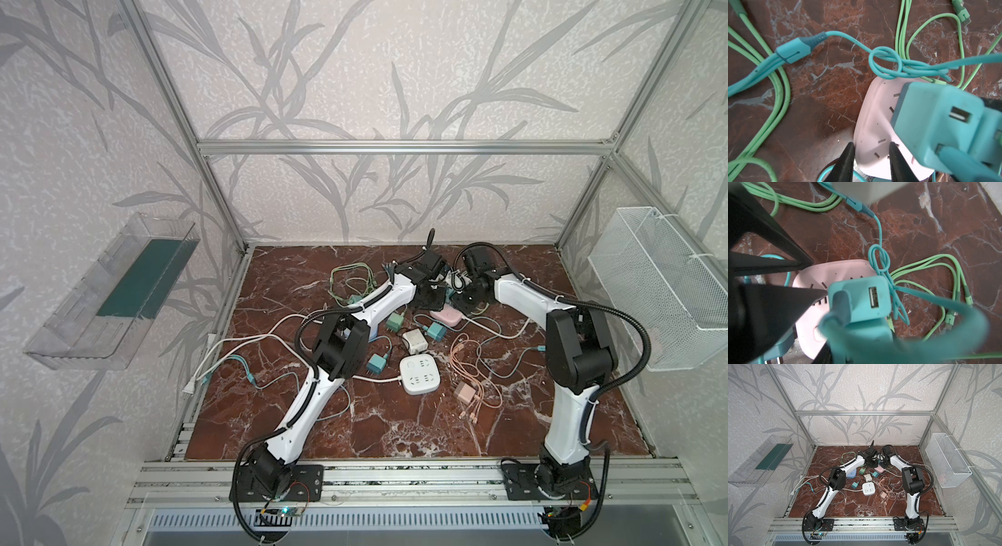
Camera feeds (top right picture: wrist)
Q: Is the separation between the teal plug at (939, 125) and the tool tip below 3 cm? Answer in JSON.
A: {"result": false}
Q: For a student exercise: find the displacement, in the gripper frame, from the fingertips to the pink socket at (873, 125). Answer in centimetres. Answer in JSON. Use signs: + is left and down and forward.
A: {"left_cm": -0.2, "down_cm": -2.0, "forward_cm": 0.7}
